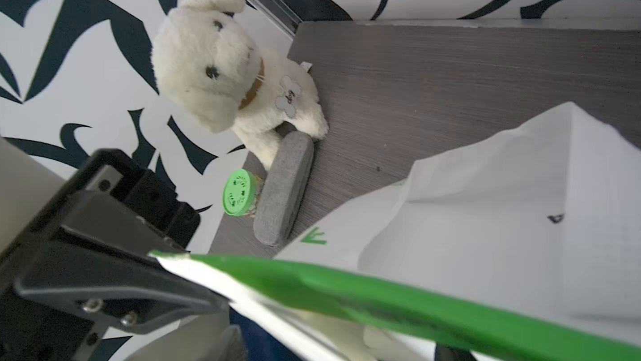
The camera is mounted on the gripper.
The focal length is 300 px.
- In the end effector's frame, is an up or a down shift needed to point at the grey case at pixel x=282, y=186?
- For pointing at the grey case at pixel x=282, y=186, the required vertical shift in the tool frame is down.
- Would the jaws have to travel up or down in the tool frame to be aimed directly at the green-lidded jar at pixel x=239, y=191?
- Shift down.
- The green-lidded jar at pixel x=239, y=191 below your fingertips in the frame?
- No.
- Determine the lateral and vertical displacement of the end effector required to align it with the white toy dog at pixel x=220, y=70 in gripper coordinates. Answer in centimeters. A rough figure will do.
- Shift 14 cm to the left and 3 cm up.
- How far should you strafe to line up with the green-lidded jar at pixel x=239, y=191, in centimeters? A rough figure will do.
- It's 17 cm to the left.
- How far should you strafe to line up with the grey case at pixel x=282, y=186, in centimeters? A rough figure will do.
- It's 9 cm to the left.
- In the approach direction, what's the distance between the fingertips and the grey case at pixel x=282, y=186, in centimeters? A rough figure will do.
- Still 30 cm.
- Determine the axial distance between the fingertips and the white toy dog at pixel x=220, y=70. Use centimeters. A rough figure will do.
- 27 cm from the fingertips.
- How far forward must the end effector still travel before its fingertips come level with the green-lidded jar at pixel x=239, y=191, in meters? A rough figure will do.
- 0.33 m along the approach axis.
